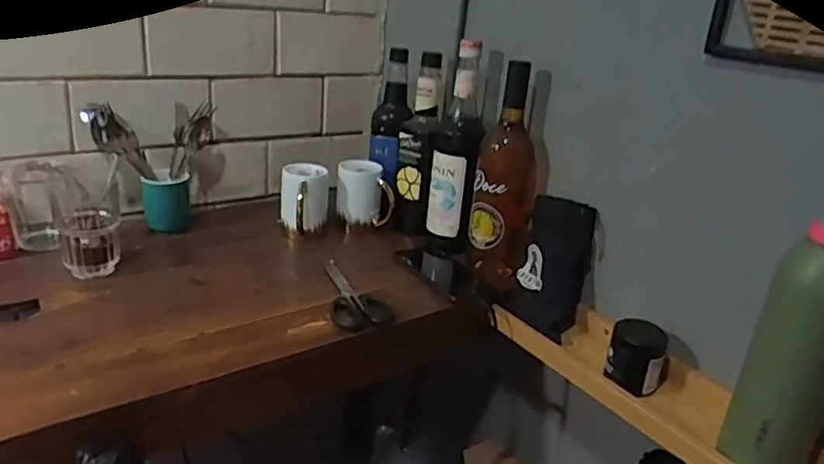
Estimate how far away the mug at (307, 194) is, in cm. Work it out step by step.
Edge pixels: (304, 162), (302, 235)
True size ≈ 10.8 cm
Apparent size = √((304 - 302)² + (235 - 162)²) = 73 px
Focal length ≈ 620 px
Depth = focal length × true size / apparent size = 620 × 10.8 / 73 = 91.7 cm
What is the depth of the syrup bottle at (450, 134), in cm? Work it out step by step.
Edge pixels: (474, 41), (440, 251)
True size ≈ 31.3 cm
Apparent size = √((474 - 440)² + (251 - 41)²) = 213 px
Depth = focal length × true size / apparent size = 620 × 31.3 / 213 = 91.1 cm
